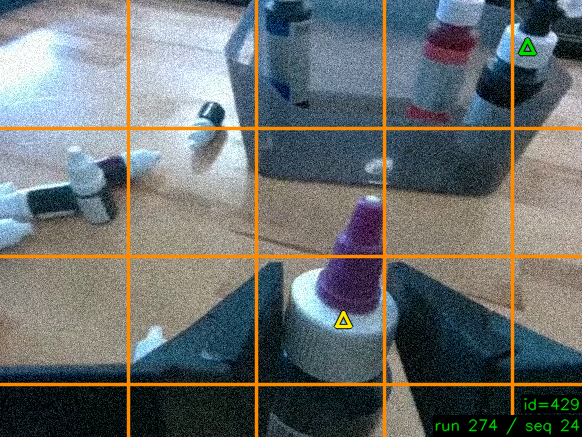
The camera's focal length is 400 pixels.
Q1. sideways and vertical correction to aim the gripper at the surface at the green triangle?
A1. Right 11 cm, up 7 cm

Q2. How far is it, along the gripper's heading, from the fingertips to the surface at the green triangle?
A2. 13 cm

